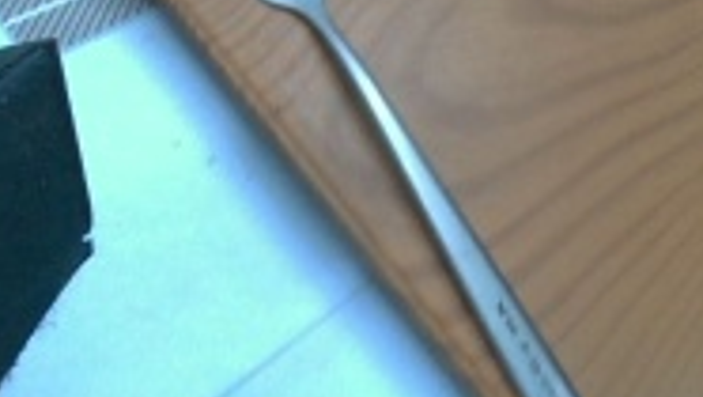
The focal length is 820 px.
Give the 3D distance separating the point @ (x=383, y=103) and the spot at (x=621, y=383). No need to be exact. Answer: 9 cm
Tell me the distance between the camera and the point @ (x=383, y=103). No need to be exact. Answer: 21 cm
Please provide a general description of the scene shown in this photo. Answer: A slender, silver-coloured utensil with dark lettering on its handle rests on a brown surface with a visible wood grain. To the left is a pale, bluish-white area with a faint line across it, and a dark, angular object enters from the left edge. A small patch with a fine striped or woven pattern is visible in the upper left corner, and the image is somewhat blurry.
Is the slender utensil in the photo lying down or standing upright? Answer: Lying down.
What distance separates the spot at (x=621, y=383) from the camera? No need to be exact. Answer: 20 cm
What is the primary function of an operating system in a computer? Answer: An operating system manages the computer's hardware and provides services for running other software.
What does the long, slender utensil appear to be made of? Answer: Metal.
